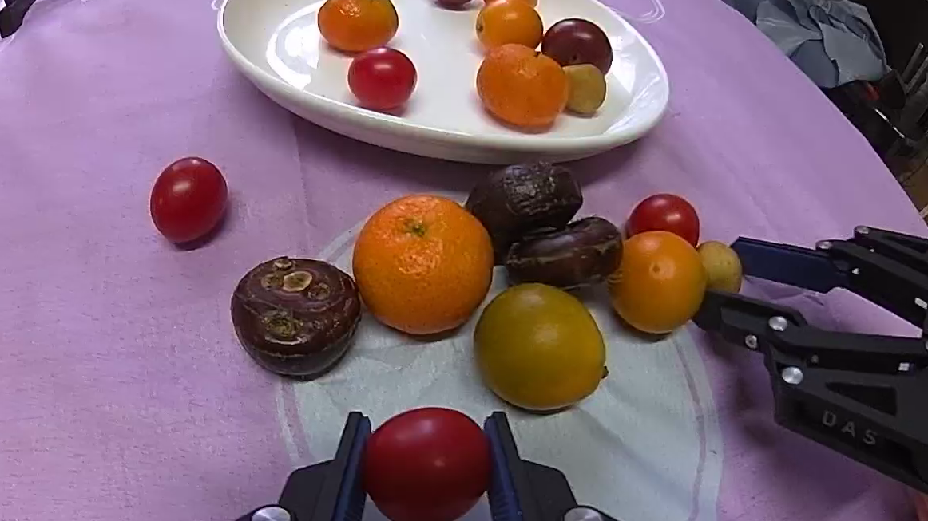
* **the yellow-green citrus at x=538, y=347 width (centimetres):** 4.0
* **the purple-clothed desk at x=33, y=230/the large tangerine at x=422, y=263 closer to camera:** large tangerine
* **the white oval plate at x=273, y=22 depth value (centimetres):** 24.8
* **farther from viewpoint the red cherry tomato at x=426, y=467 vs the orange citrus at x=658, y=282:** orange citrus
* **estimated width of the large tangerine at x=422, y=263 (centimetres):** 4.4
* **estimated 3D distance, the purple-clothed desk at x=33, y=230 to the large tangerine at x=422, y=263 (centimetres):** 18.1
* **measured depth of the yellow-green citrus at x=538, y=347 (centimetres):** 13.6
